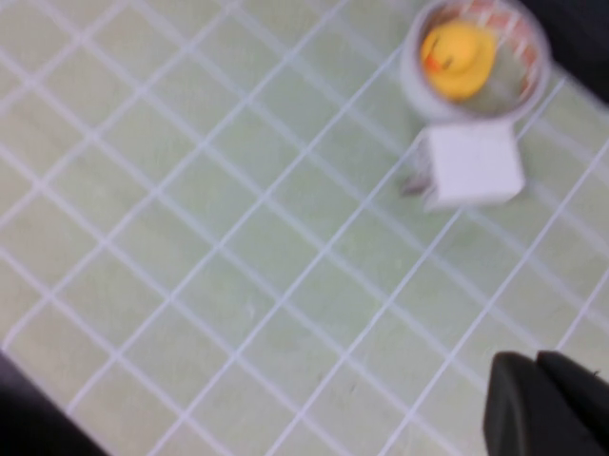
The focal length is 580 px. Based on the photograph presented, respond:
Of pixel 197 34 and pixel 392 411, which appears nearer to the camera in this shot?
pixel 392 411

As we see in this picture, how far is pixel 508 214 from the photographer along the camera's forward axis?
362 millimetres

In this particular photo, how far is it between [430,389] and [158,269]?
16.8cm

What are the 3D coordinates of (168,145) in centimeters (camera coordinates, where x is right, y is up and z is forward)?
(-7.8, 5.7, 33.9)

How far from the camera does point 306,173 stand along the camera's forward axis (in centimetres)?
34.9

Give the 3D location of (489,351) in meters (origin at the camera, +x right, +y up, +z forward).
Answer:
(0.110, -0.065, 0.339)

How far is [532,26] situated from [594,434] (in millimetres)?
350

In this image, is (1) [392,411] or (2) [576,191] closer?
(1) [392,411]

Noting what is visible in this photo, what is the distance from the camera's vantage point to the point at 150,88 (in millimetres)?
346

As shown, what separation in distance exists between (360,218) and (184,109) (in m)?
0.124

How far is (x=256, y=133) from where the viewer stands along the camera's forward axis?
350mm

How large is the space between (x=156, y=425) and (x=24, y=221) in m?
0.131

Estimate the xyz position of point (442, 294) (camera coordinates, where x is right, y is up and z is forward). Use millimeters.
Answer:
(83, -32, 343)

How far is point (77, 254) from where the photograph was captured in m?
0.317

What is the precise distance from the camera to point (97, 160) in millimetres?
331

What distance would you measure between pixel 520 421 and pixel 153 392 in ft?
0.809

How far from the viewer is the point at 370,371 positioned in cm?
32.6

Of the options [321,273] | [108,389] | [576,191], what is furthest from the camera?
[576,191]

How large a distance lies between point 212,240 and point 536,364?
0.796 feet

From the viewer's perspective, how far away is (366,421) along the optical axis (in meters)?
0.319

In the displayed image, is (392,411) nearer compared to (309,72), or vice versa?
(392,411)

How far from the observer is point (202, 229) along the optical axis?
0.331 metres

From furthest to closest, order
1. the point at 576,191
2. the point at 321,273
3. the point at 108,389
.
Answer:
the point at 576,191 → the point at 321,273 → the point at 108,389
